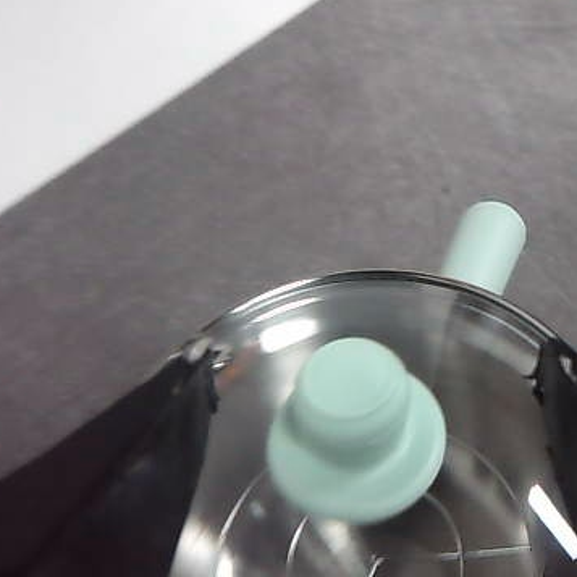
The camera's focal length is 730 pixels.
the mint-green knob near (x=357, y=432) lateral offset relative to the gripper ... left: 0.6 centimetres
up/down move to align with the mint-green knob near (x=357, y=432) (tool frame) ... down: 5.2 centimetres
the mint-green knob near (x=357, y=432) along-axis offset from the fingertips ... 4.8 centimetres
